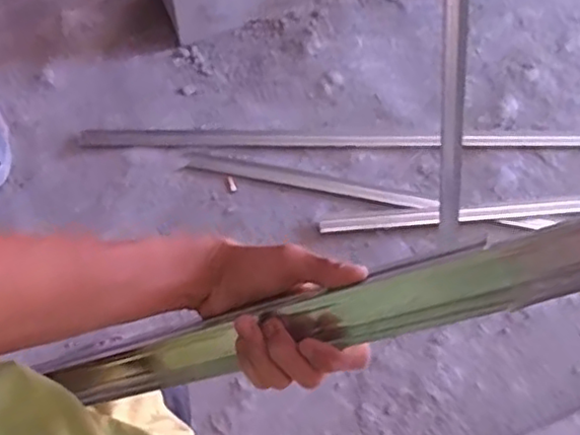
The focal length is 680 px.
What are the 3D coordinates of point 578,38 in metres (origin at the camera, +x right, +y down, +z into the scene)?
(0.714, -0.444, 1.699)

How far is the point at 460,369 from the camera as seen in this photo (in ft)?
4.692

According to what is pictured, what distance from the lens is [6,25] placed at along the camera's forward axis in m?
1.630

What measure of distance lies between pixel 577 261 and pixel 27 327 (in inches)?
12.78

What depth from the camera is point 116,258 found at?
1.479ft

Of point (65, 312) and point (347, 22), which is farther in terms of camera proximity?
point (347, 22)

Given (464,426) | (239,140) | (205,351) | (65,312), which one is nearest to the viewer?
(65,312)

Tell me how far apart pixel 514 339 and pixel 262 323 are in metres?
1.124

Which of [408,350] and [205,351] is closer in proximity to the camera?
[205,351]

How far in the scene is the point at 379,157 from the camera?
1544 millimetres

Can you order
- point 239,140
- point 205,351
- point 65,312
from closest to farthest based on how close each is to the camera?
point 65,312, point 205,351, point 239,140

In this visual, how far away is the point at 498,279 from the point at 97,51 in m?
1.412

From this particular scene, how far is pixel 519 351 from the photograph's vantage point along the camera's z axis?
56.78 inches

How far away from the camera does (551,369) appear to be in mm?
1432

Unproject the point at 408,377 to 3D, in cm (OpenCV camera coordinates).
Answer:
(24.7, 33.6, 141.9)

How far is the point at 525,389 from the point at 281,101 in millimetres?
825

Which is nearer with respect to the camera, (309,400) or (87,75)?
(309,400)

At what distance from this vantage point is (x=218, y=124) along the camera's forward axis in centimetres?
155.0

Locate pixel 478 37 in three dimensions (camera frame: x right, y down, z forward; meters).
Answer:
(0.454, -0.436, 1.652)

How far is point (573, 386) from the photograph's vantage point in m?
1.417

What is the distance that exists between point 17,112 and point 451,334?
3.569 ft

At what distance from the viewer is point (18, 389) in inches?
18.23

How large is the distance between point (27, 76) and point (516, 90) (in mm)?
1164
